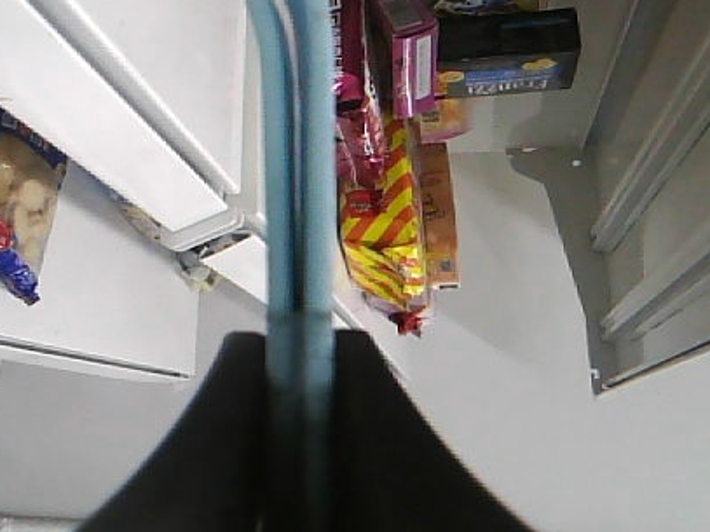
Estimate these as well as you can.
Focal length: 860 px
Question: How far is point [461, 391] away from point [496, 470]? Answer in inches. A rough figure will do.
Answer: Somewhere around 5 in.

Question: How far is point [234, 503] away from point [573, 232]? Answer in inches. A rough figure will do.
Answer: Somewhere around 47 in.

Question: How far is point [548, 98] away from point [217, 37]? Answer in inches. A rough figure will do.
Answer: Somewhere around 30 in.

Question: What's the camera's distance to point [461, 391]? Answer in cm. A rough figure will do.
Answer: Point [461, 391] sits about 128 cm away.

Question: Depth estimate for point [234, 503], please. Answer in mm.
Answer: I'd estimate 81 mm.

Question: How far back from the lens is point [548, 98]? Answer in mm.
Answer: Its depth is about 1068 mm.

